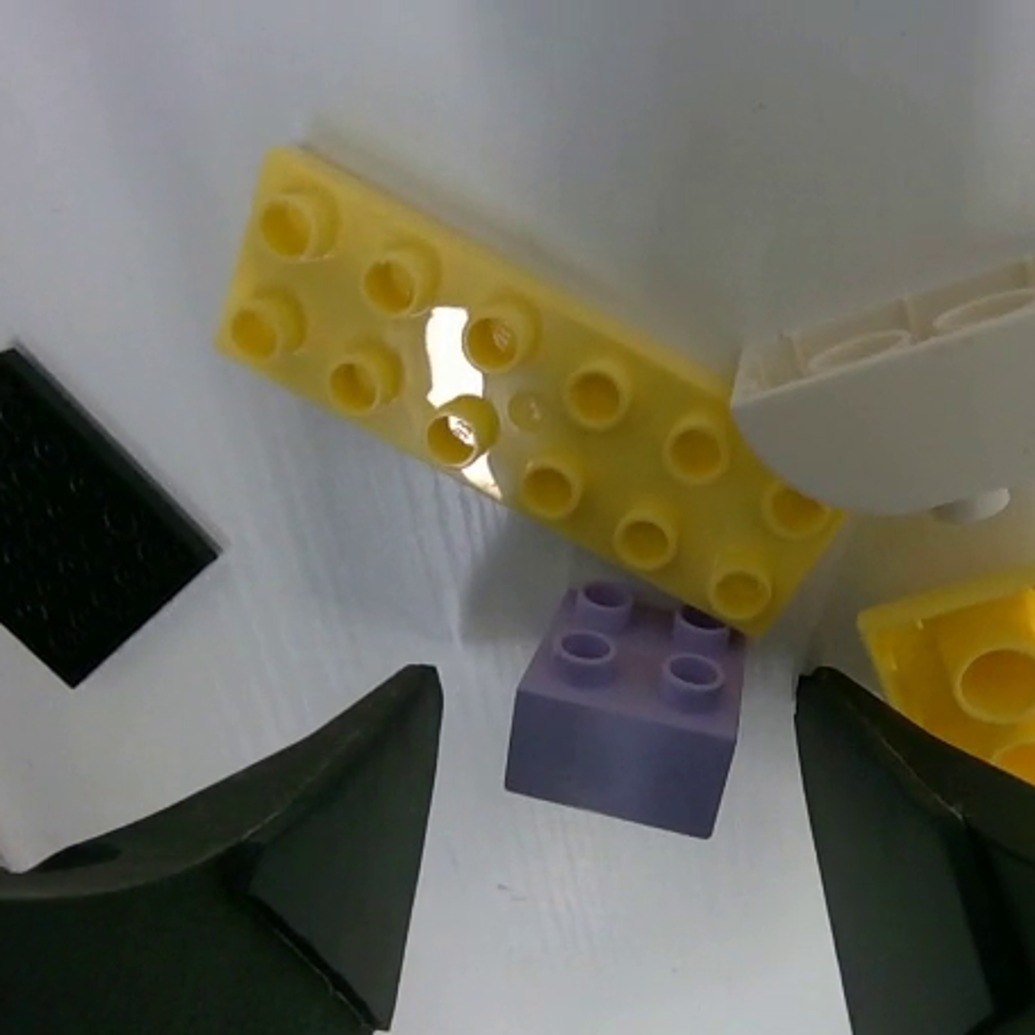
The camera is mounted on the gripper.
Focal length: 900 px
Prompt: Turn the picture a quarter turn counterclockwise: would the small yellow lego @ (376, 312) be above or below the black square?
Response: above

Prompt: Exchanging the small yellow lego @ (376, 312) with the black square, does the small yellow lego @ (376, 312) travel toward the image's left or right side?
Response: left

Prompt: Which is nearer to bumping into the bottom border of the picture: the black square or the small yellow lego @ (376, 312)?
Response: the black square

